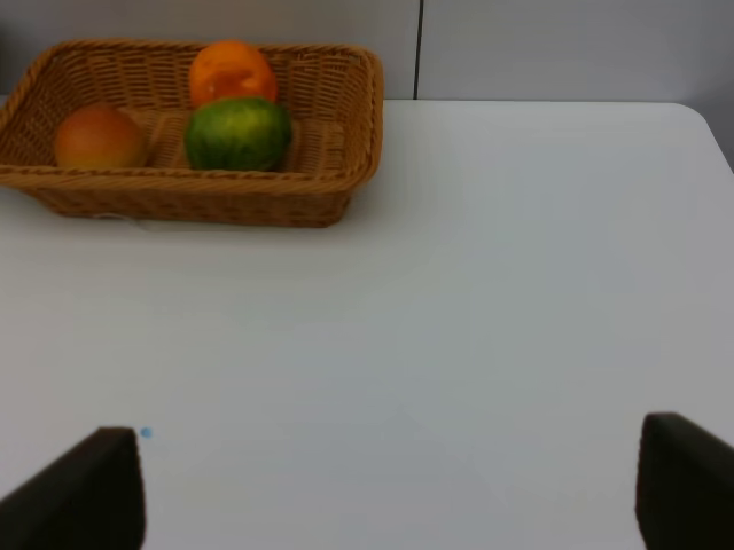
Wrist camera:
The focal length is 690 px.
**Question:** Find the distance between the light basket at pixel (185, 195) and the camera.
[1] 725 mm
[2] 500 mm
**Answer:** [2] 500 mm

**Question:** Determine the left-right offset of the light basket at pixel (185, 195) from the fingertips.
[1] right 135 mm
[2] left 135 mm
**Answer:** [2] left 135 mm

